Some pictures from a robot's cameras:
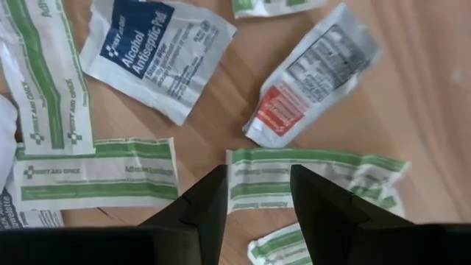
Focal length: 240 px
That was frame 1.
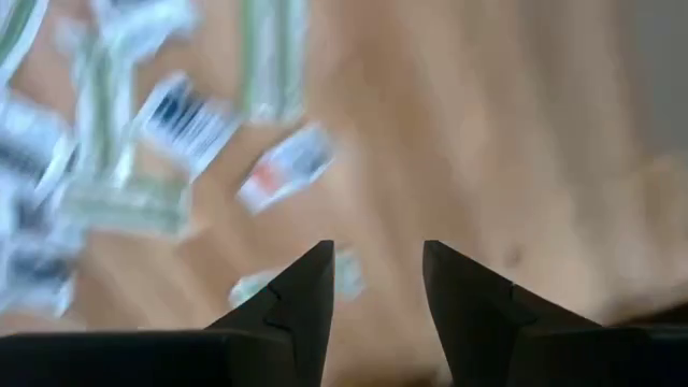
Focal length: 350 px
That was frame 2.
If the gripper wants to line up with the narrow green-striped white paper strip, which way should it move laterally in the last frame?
left
